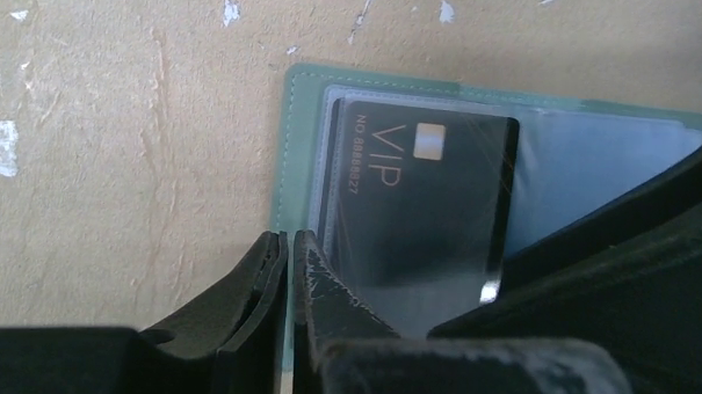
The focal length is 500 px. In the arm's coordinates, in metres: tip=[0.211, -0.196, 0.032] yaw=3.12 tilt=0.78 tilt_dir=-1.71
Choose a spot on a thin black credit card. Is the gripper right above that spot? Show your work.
Thin black credit card: at (419, 176)
Spot straight below the gripper: (285, 229)
Gap right in the picture ≈ 0.042 m
Gap up in the picture ≈ 0.019 m
Picture right, in the arm's axes = (cos(yaw), sin(yaw)) = (cos(3.12), sin(3.12)) = (-1.000, 0.022)
Picture up, in the arm's axes = (-sin(yaw), cos(yaw)) = (-0.022, -1.000)
Move = gap right × picture right + gap up × picture up = 0.042 × (-1.000, 0.022) + 0.019 × (-0.022, -1.000) = (-0.042, -0.018) m
Target = tip + move = (0.211, -0.196) + (-0.042, -0.018) = (0.169, -0.214) m
Distance to move = √((-0.042)² + (-0.018)²) = 0.046 m
Lined up (within 0.02 m)? 0.046 ≥ 0.02, so no
